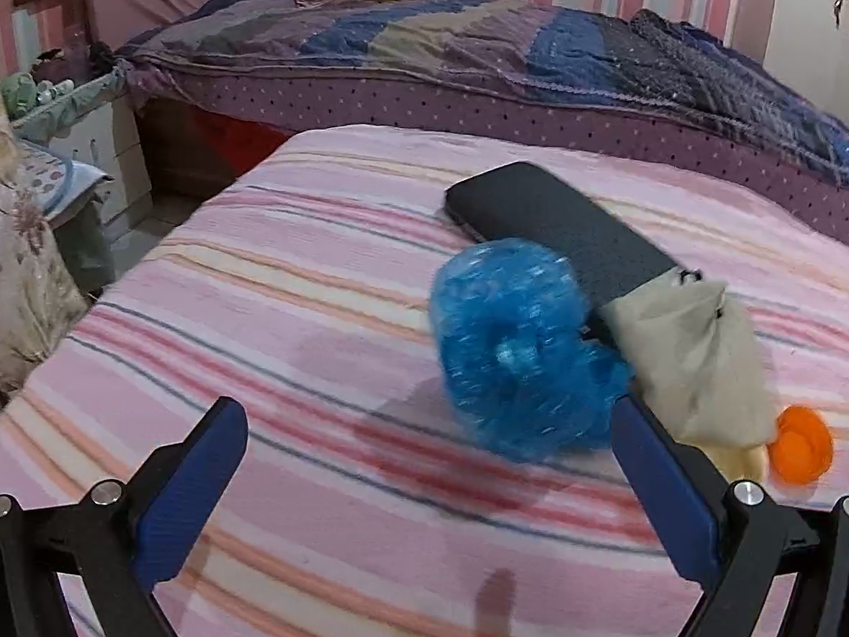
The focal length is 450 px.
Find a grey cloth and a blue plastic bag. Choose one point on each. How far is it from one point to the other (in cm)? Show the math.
Grey cloth: at (688, 342), depth ≈ 14.6 cm
Blue plastic bag: at (536, 391), depth ≈ 13.1 cm
Difference across the image ≈ 6.6 cm
Depth difference = 14.6 - 13.1 = 1.5 cm
Distance = √(difference across the image² + depth difference²) = √(6.6² + 1.5²) = 6.8 cm
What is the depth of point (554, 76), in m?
0.693
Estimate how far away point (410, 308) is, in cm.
21.1
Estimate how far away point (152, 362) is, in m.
0.173
